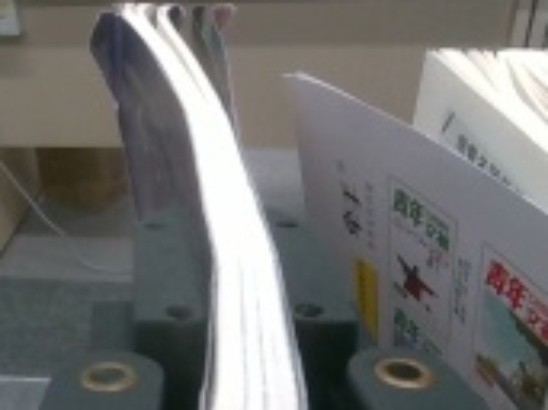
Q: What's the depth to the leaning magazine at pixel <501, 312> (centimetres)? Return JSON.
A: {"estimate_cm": 14.6}
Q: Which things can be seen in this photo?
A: There are upright magazines or booklets, a white cover with small pictures and red and green characters, dark gripper parts with brass-coloured rings, and a pale cable.
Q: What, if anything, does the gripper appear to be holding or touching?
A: Magazines or thin booklets
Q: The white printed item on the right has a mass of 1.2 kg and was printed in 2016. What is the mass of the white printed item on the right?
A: The white printed item on the right has a mass of 1.2 kg.
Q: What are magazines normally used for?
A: Reading
